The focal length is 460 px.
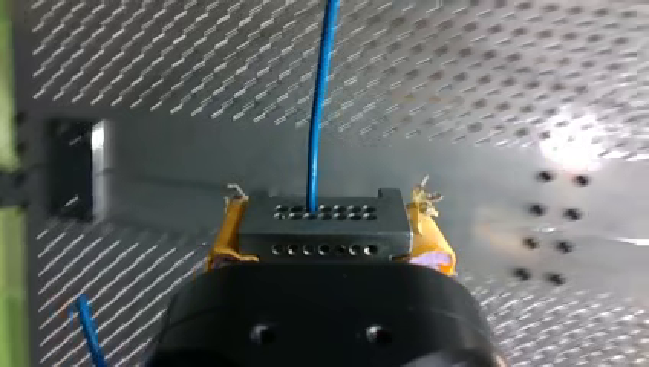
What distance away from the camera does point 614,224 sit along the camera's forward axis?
15.64 inches

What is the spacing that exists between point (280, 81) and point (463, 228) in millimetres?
211

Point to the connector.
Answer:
(322, 219)

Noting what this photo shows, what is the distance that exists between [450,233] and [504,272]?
6.1 centimetres

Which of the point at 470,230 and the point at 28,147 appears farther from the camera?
the point at 28,147

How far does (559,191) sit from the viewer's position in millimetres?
397

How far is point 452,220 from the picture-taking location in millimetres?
416

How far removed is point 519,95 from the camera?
0.385 meters

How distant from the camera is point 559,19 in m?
0.368

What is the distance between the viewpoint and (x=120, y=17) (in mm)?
416

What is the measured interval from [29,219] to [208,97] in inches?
9.24

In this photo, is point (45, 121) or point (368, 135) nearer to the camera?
point (368, 135)

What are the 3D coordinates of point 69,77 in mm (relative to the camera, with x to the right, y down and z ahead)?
(-241, -106, 437)

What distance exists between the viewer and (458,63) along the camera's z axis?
386mm

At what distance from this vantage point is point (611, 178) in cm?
39.0

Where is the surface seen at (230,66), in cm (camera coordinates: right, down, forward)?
(-8.3, -11.0, 41.2)

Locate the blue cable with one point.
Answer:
(319, 98)

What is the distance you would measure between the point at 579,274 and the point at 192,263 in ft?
1.190

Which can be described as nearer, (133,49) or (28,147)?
(133,49)

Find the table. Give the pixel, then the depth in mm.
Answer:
(473, 92), 389 mm
